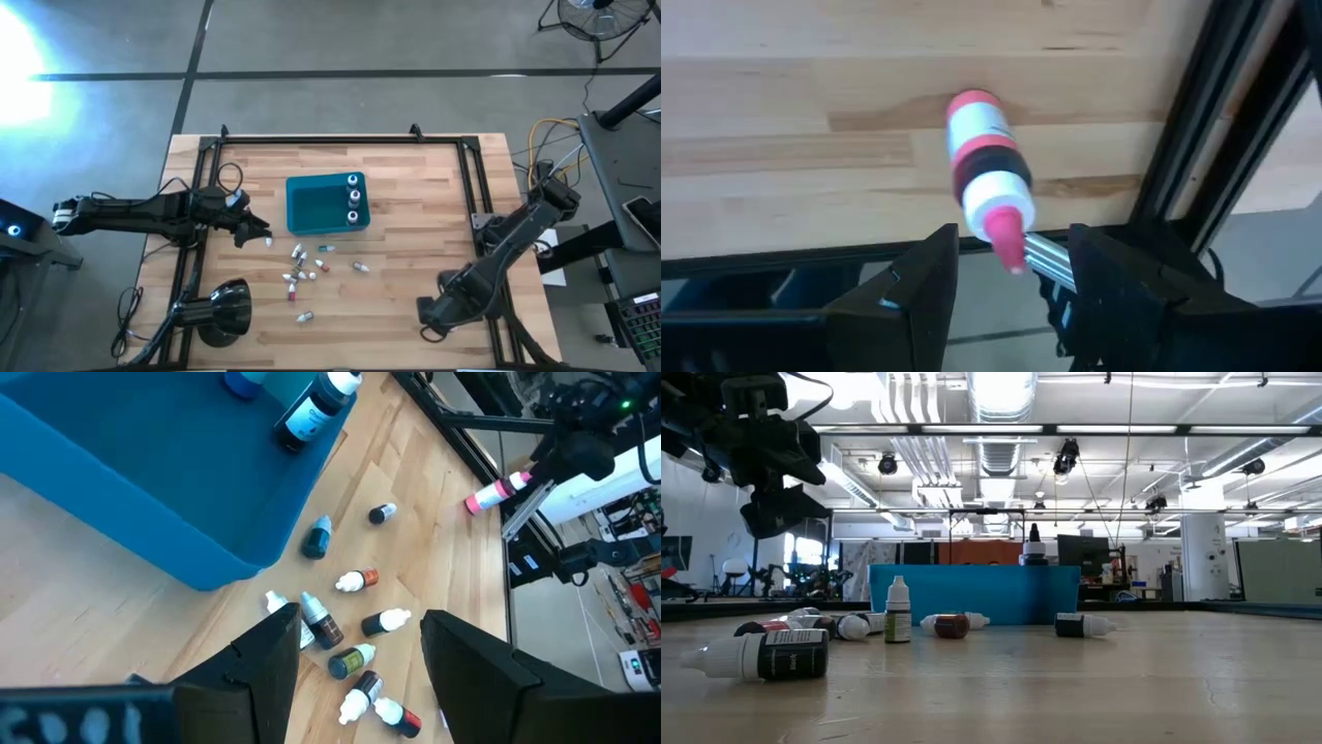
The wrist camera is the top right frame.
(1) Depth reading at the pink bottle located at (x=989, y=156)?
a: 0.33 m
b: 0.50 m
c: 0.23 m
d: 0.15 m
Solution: d
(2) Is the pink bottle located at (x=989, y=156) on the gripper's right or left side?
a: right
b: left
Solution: b
